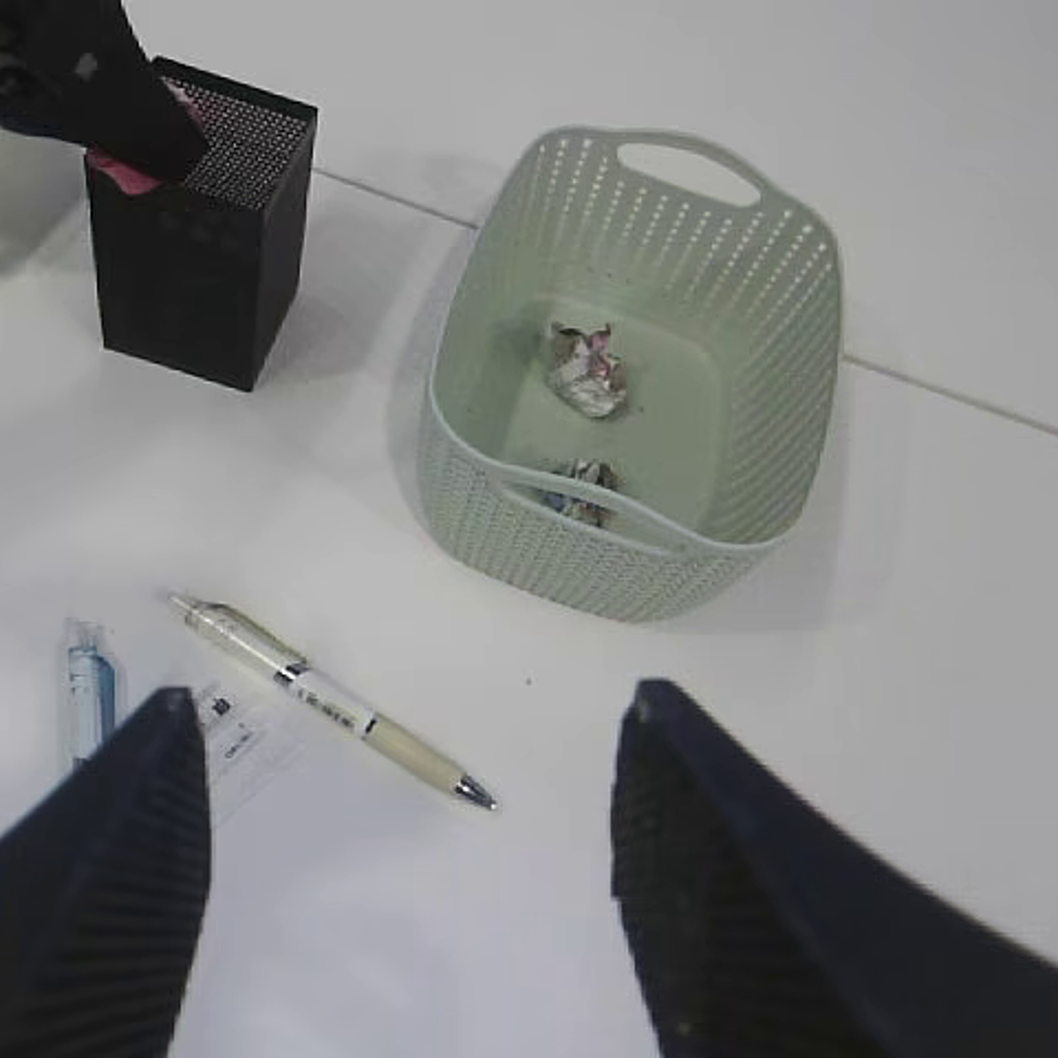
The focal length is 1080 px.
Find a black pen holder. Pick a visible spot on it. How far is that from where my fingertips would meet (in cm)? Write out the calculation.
Where the fingertips would meet: at (406, 713), depth ≈ 12.1 cm
Black pen holder: at (197, 254), depth ≈ 43.4 cm
Ahead = object depth - fingertip depth = 43.4 - 12.1 = 31.3 cm
Right of the fingertips ≈ -8.7 cm
Down from the fingertips ≈ -11.8 cm
Distance = √(ahead² + right² + down²) = √(31.3² + (-8.7)² + (-11.8)²) = 34.6 cm
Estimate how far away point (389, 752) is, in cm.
40.5
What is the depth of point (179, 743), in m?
0.102
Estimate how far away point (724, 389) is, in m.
0.536
